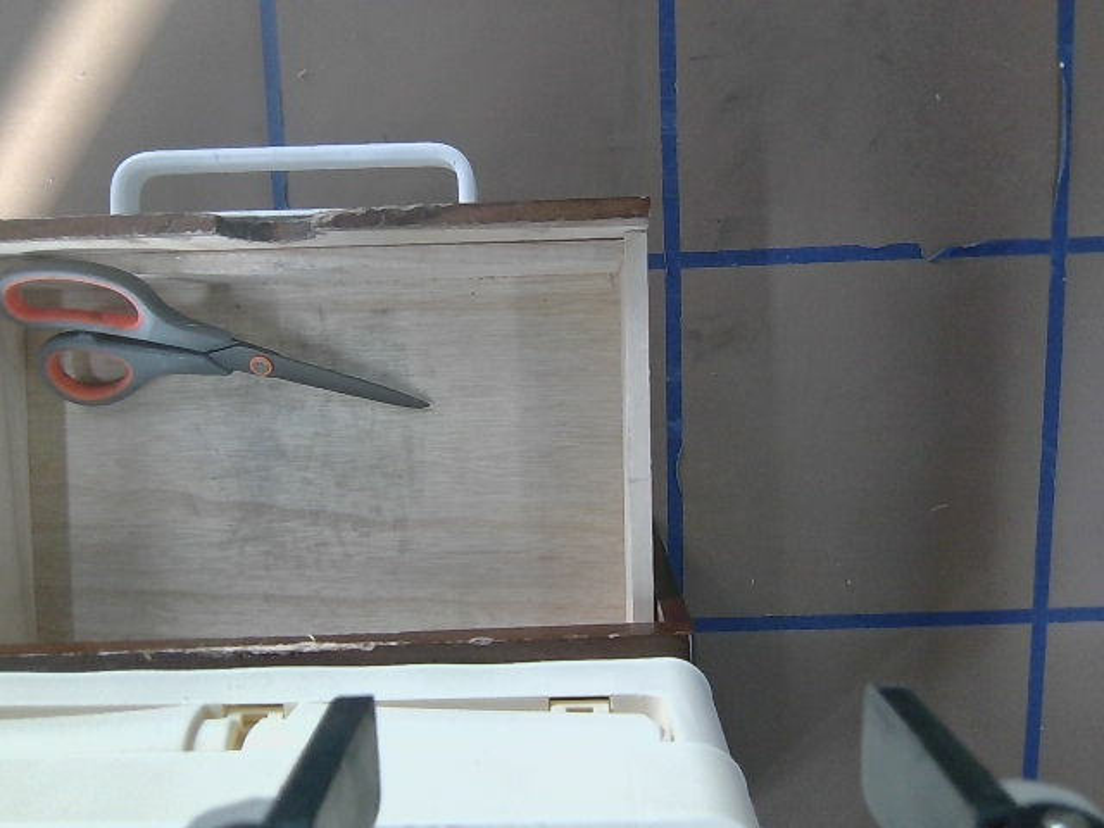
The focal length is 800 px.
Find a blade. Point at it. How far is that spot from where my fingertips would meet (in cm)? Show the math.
Where the fingertips would meet: pixel (615, 705), depth ≈ 16.0 cm
Blade: pixel (244, 357), depth ≈ 37.7 cm
Forward = object depth - fingertip depth = 37.7 - 16.0 = 21.7 cm
Right of the fingertips ≈ -15.8 cm
Down from the fingertips ≈ -8.6 cm
Total distance = √(forward² + right² + down²) = √(21.7² + (-15.8)² + (-8.6)²) = 28.2 cm
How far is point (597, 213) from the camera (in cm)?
32.8
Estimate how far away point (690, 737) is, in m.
0.259
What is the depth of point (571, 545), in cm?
39.8
